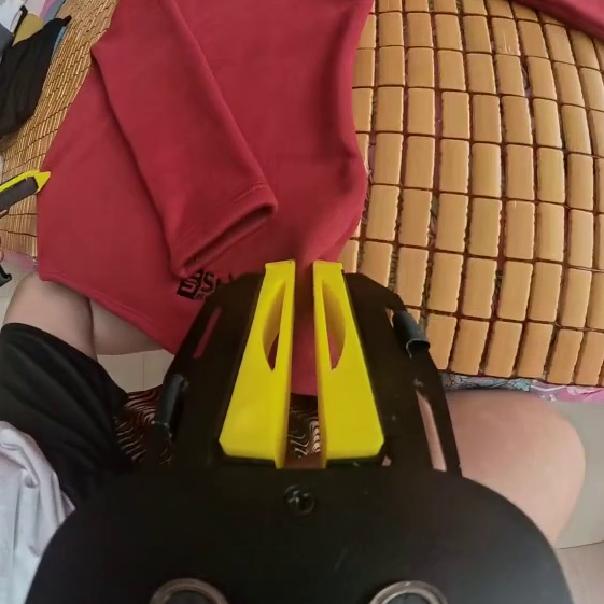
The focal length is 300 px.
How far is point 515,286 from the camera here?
0.188 m

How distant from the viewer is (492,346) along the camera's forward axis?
7.85 inches

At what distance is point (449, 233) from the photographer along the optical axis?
0.663 ft

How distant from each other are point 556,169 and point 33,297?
786 mm

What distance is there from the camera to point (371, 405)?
0.229 feet

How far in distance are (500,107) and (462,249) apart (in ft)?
0.396

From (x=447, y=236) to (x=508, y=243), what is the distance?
47mm

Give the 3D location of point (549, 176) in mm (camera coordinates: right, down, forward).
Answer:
(186, -87, 167)

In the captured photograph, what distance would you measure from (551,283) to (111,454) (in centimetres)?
54.5

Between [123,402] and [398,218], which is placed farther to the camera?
[123,402]

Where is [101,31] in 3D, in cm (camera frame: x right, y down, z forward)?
(-41.3, -52.8, 36.8)

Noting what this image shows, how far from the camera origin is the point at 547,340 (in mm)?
182

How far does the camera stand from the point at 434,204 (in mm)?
205

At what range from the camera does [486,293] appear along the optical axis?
0.197 meters

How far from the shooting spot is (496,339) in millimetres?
198

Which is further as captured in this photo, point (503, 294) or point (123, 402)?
point (123, 402)

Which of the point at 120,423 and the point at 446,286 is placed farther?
the point at 120,423

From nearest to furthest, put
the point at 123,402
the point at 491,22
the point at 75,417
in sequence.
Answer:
the point at 491,22 < the point at 75,417 < the point at 123,402

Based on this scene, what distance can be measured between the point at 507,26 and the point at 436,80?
3.82 inches

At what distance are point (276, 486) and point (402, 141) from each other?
23.5 centimetres

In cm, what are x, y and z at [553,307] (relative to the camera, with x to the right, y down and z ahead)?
(18.4, 1.0, 17.8)

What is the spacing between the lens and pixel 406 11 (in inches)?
7.22

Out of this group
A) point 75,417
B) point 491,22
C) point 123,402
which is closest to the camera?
point 491,22
